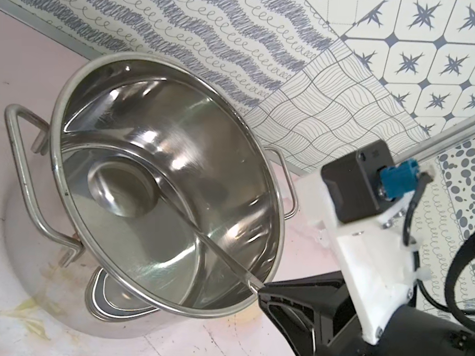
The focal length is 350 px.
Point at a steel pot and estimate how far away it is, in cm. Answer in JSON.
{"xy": [140, 117], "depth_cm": 45.2}
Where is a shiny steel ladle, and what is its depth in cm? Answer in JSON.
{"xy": [127, 191], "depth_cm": 48.2}
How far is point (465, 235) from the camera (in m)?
0.76
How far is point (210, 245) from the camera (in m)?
0.53
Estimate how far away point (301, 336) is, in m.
0.25
